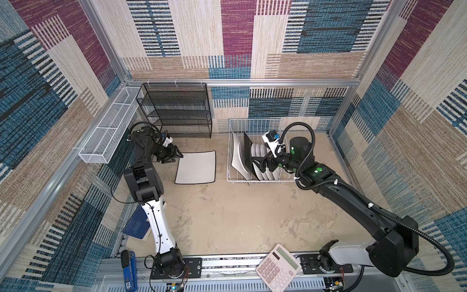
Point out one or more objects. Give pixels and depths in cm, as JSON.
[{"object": "aluminium front rail", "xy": [230, 273], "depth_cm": 73.9}, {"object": "blue utility tool", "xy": [128, 258], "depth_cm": 74.4}, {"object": "pink calculator", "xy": [279, 269], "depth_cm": 72.4}]
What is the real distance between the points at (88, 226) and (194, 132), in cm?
74.2
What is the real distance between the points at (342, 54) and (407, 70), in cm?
27.4
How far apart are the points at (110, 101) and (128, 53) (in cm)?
23.7
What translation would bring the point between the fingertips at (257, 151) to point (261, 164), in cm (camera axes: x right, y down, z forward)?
0.2, 4.6, -9.3
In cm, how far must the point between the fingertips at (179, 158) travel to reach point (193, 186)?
16.7
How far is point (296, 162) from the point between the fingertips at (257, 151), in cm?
18.1
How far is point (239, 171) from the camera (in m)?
0.85
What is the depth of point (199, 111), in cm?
113.1
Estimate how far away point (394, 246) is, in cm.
39.1
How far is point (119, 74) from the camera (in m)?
0.90
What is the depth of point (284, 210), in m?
0.90
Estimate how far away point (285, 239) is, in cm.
82.0
